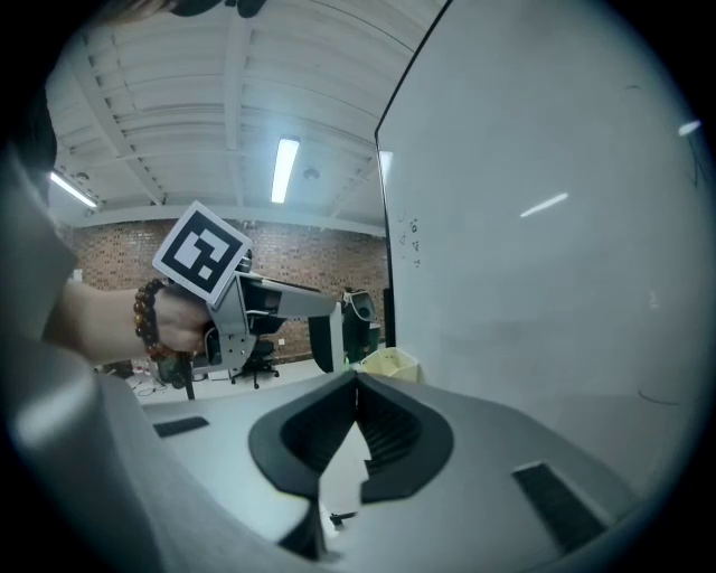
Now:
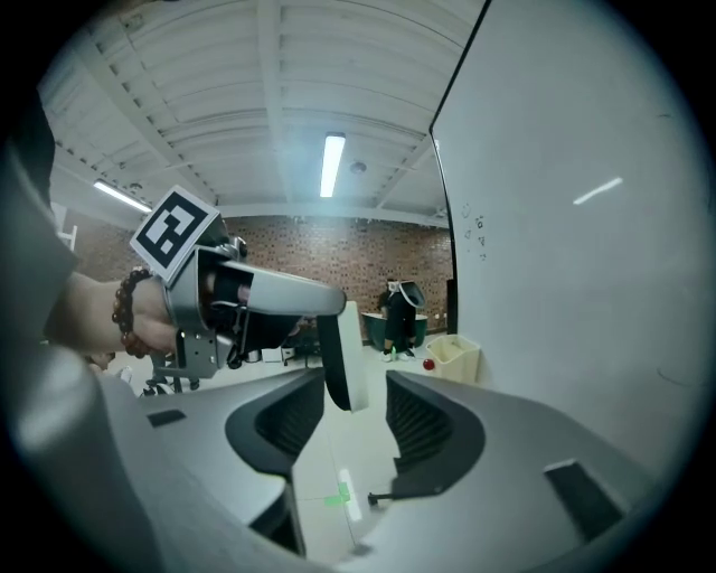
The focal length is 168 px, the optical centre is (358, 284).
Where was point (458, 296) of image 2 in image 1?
[394, 305]
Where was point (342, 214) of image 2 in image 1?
[294, 221]
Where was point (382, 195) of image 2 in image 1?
[335, 204]
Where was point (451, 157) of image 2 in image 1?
[390, 160]
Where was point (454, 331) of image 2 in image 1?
[392, 344]
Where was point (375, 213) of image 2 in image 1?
[328, 222]
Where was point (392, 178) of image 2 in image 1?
[346, 188]
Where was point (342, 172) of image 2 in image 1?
[295, 178]
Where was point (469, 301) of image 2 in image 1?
[405, 312]
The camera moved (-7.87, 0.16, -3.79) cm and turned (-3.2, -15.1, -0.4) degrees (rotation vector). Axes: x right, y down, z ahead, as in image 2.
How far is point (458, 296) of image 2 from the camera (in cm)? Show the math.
Same point in image 1: (394, 305)
Lens distortion: too large to triangulate
Depth by eye ≈ 45.6 cm
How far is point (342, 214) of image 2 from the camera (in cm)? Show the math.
Same point in image 1: (294, 221)
Lens distortion: small
Corrected for the turn = (294, 221) rotated by (3.2, 15.1, 0.4) degrees = (341, 214)
Parallax in x = 341 − 342 = -1 px, too small to triangulate
Depth by eye ≈ 312.1 cm
